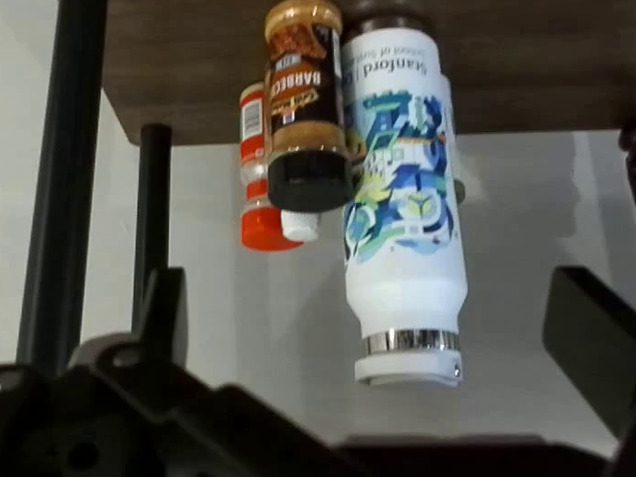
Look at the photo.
Q: How far are the spice bottle at pixel <307, 105> and the spot at <227, 94> from each other?
a: 15.1 cm b: 4.2 cm c: 28.5 cm d: 8.0 cm
A: a
Q: Give me the range from the camera to the spot at <231, 191>.
a: 107.3 cm b: 75.0 cm
A: b
Q: How far does the camera sit from the spice bottle at pixel <307, 105>?
a: 43.2 cm b: 25.0 cm
A: a
Q: What's the range from the camera to the spot at <227, 94>?
a: 56.1 cm b: 92.5 cm c: 34.0 cm d: 20.7 cm
A: a
Q: Guess how far the spot at <195, 203> is from the lens.
a: 74.3 cm b: 569.9 cm c: 289.0 cm d: 146.6 cm
A: a
Q: Distance from the spot at <231, 191> to the spot at <369, 333>?
a: 36.5 cm b: 8.1 cm c: 13.4 cm d: 22.1 cm
A: a
Q: How far from the spot at <370, 228> is the spot at <439, 25>?
a: 16.9 cm b: 1.6 cm c: 3.6 cm d: 7.8 cm
A: a
